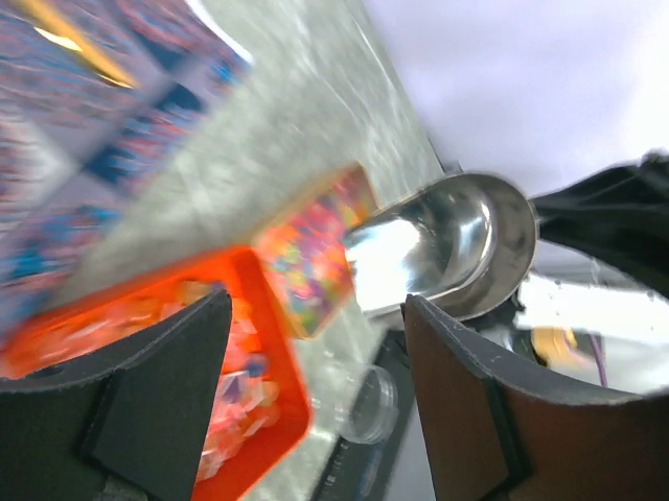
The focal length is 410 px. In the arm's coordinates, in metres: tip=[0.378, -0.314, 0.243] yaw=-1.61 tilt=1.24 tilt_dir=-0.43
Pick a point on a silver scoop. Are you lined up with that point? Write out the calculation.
Silver scoop: pixel (454, 245)
Where the gripper would land if lowered straight down: (102, 311)
Gap right in the image ≈ 0.182 m
Gap up in the image ≈ 0.054 m
Image right, in the arm's axes = (cos(yaw), sin(yaw)) = (cos(-1.61), sin(-1.61)) = (-0.039, -0.999)
Image up, in the arm's axes = (-sin(yaw), cos(yaw)) = (0.999, -0.039)
Move = gap right * image right + gap up * image up = 0.182 * (-0.039, -0.999) + 0.054 * (0.999, -0.039) = (0.047, -0.184) m
Target = tip + move = (0.378, -0.314) + (0.047, -0.184) = (0.425, -0.498) m
Distance to move = sqrt(0.047^2 + (-0.184)^2) = 0.190 m
Lined up (within 0.02 m)? 0.190 >= 0.02, so no
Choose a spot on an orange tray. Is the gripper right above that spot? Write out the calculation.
Orange tray: pixel (235, 266)
Where the gripper would land if lowered straight down: (102, 311)
Gap right in the image ≈ 0.104 m
Gap up in the image ≈ 0.044 m
Image right, in the arm's axes = (cos(yaw), sin(yaw)) = (cos(-1.61), sin(-1.61)) = (-0.039, -0.999)
Image up, in the arm's axes = (-sin(yaw), cos(yaw)) = (0.999, -0.039)
Move = gap right * image right + gap up * image up = 0.104 * (-0.039, -0.999) + 0.044 * (0.999, -0.039) = (0.040, -0.106) m
Target = tip + move = (0.378, -0.314) + (0.040, -0.106) = (0.418, -0.420) m
Distance to move = sqrt(0.040^2 + (-0.106)^2) = 0.113 m
Lined up (within 0.02 m)? 0.113 >= 0.02, so no
